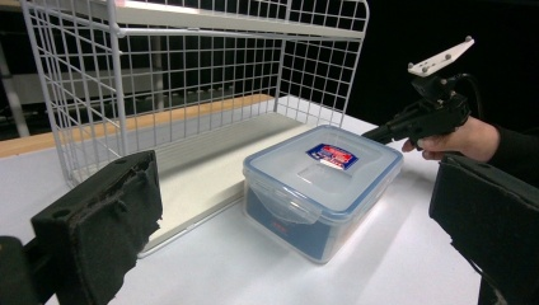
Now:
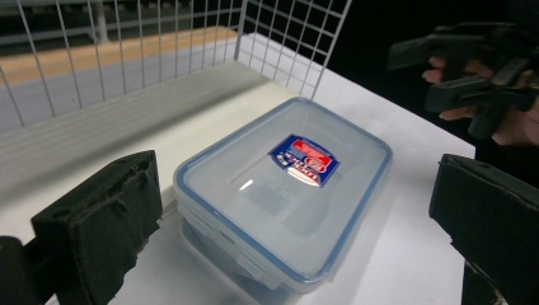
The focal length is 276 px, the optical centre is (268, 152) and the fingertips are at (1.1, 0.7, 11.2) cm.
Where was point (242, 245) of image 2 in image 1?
[291, 196]
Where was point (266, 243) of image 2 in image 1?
[308, 195]
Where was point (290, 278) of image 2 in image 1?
[325, 213]
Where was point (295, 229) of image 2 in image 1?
[328, 189]
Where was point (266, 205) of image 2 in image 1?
[306, 177]
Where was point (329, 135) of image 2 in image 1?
[350, 144]
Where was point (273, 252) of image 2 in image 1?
[313, 199]
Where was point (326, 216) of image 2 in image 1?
[350, 184]
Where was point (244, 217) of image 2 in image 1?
[292, 181]
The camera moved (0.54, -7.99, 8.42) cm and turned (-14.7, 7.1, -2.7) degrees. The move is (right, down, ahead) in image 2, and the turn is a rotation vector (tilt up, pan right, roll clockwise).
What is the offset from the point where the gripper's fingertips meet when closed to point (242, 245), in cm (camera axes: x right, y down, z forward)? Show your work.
In image 1: (291, 196)
Lens distortion: small
Without the rotation = (291, 196) rotated by (14.7, -7.1, 2.7) degrees = (256, 125)
Parallax in y = 125 - 245 = -120 px
Pixels from centre = 125 - 152 = -27 px
Depth = (focal length * move down - pixels from centre * move ahead) / parallax = (276 * (-7.99) - (-27) * 8.42) / (-120) = (-2205.24 - (-227.34)) / (-120) = -1977.9 / (-120) = 16.5 cm
Right of the camera = (x - centre x) * depth / focal length = (242 - 268) * 16.5 / 276 = -1.6 cm
Down from the camera = (y - centre y) * depth / focal length = (245 - 152) * 16.5 / 276 = 5.6 cm
From the fingertips = (right, down, depth) - fingertips = (-1.6, 5.6, 16.5) - (1.1, 0.7, 11.2) = (-2.7, 4.9, 5.3) cm
Would closing now pinch that exact spot? no
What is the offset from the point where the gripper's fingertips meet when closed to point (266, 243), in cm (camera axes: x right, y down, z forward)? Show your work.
In image 1: (308, 195)
Lens distortion: small
Without the rotation = (308, 195) rotated by (14.7, -7.1, 2.7) degrees = (273, 125)
Parallax in y = 125 - 243 = -118 px
Pixels from centre = 125 - 152 = -27 px
Depth = (focal length * move down - pixels from centre * move ahead) / parallax = (276 * (-7.99) - (-27) * 8.42) / (-118) = (-2205.24 - (-227.34)) / (-118) = -1977.9 / (-118) = 16.8 cm
Right of the camera = (x - centre x) * depth / focal length = (266 - 268) * 16.8 / 276 = -0.1 cm
Down from the camera = (y - centre y) * depth / focal length = (243 - 152) * 16.8 / 276 = 5.5 cm
From the fingertips = (right, down, depth) - fingertips = (-0.1, 5.5, 16.8) - (1.1, 0.7, 11.2) = (-1.2, 4.8, 5.6) cm
Would closing now pinch that exact spot? no
